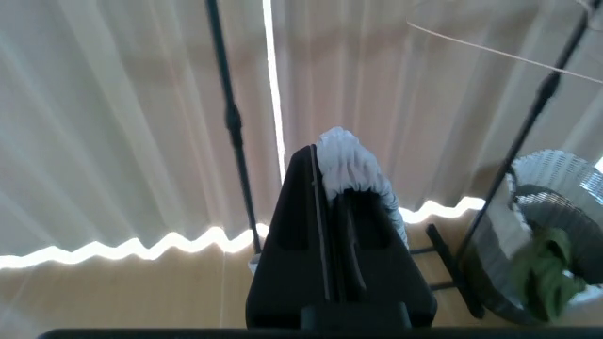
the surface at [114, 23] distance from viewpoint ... 77 centimetres
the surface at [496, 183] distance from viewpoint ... 92 centimetres
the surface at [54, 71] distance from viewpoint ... 84 centimetres
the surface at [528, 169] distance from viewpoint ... 107 centimetres
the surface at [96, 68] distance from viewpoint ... 85 centimetres
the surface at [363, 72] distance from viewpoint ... 94 centimetres
